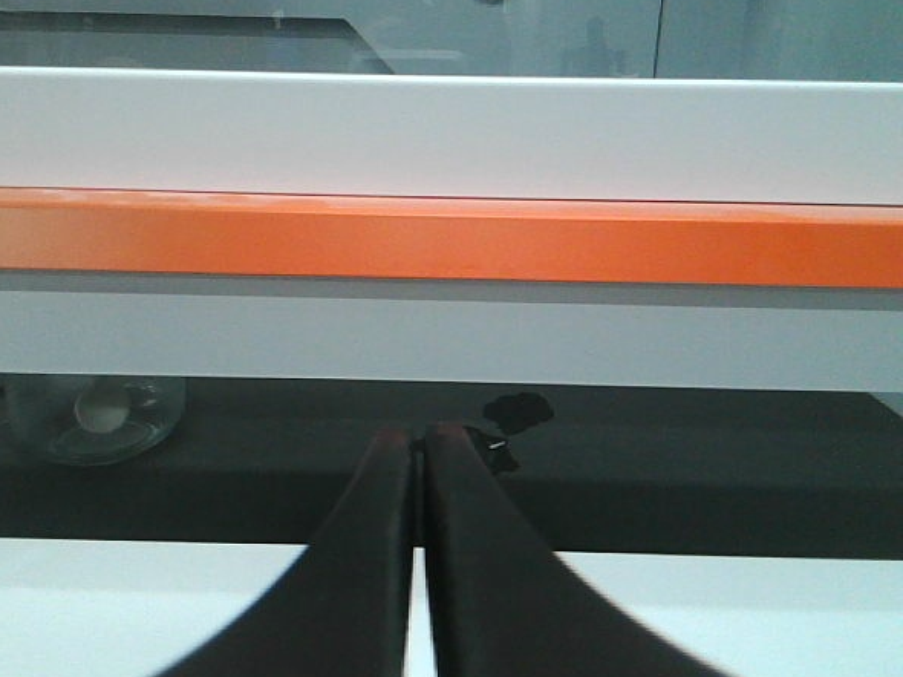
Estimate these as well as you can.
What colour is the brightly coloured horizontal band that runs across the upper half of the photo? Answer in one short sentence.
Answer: The band is orange.
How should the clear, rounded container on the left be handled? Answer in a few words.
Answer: Gently, keeping it upright
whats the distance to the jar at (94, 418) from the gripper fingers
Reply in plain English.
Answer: Distance from the claw tips to the jar at (94, 418) is estimated at 32.7 cm.
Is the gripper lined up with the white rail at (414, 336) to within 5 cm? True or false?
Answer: True
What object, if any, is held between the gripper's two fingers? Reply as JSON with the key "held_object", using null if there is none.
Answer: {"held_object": null}
